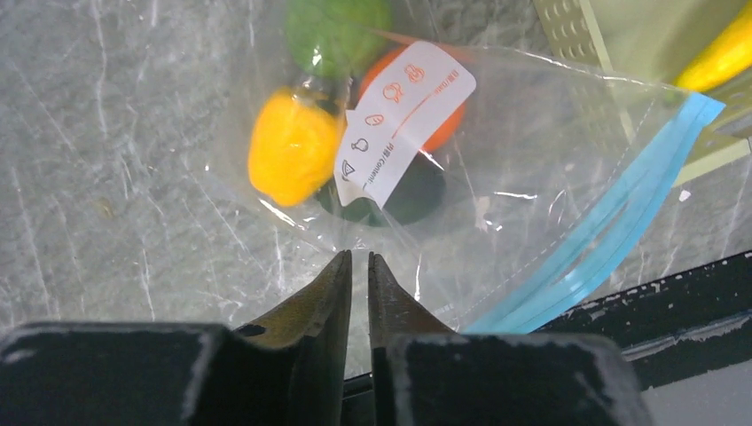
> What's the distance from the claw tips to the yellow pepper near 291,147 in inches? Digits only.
5.7
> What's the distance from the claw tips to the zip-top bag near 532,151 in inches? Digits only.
9.2
